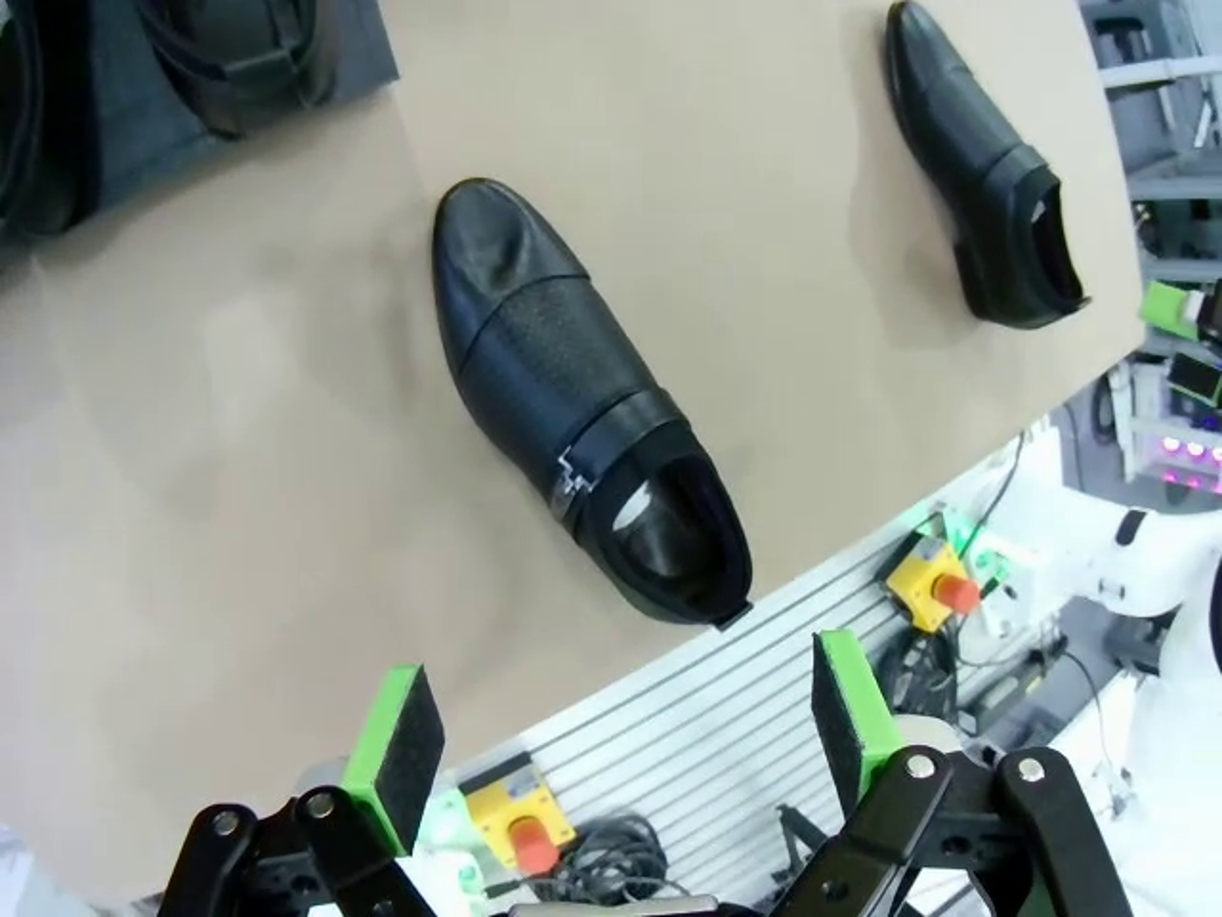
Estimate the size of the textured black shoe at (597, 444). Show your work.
Real span ~ 26.4 cm
Opposite edges: (439, 211), (720, 625)
Span in the image = sqrt((720 - 439)**2 + (625 - 211)**2) = 500 px
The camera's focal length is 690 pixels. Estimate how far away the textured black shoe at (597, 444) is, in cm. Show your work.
Distance = focal length * real span / span in the image = 690 * 26.4 / 500 = 36.4 cm
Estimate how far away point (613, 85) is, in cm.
37.4
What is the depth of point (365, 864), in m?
0.08
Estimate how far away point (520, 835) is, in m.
0.53
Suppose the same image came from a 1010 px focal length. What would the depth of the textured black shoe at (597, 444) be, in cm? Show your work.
Distance = focal length * real span / span in the image = 1010 * 26.4 / 500 = 53.3 cm
